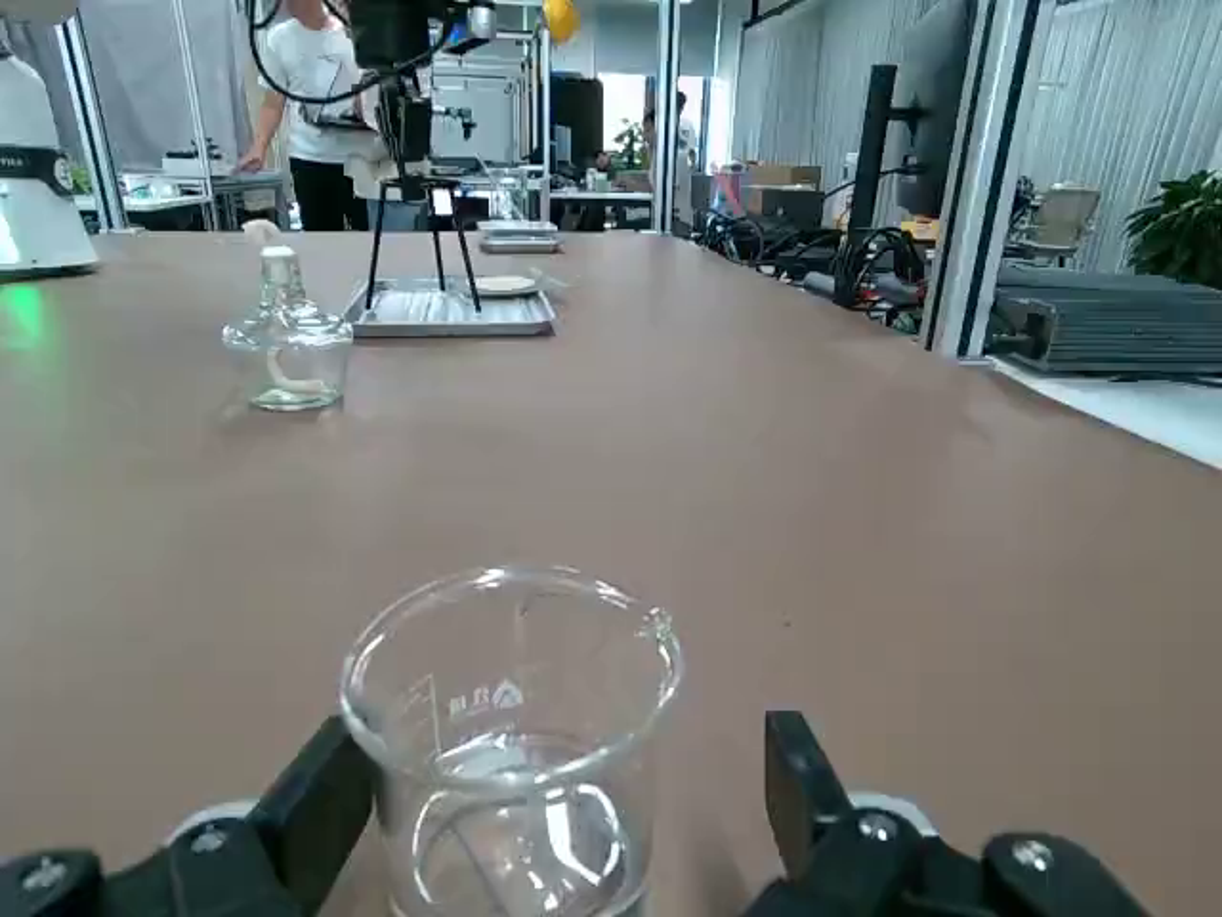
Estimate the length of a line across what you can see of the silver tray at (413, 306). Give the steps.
Actual size ≈ 20.0 cm
Edges: (348, 308), (550, 305)
Size in pixels = √((550 − 348)² + (308 − 305)²) = 202 px
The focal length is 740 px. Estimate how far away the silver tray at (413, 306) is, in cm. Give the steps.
Depth = focal length × actual size ÷ size in pixels = 740 × 20.0 ÷ 202 = 73.3 cm
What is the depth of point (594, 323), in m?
0.749
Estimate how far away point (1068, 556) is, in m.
0.321
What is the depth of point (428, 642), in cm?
14.4
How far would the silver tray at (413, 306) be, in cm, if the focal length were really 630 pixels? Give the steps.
Depth = focal length × actual size ÷ size in pixels = 630 × 20.0 ÷ 202 = 62.4 cm
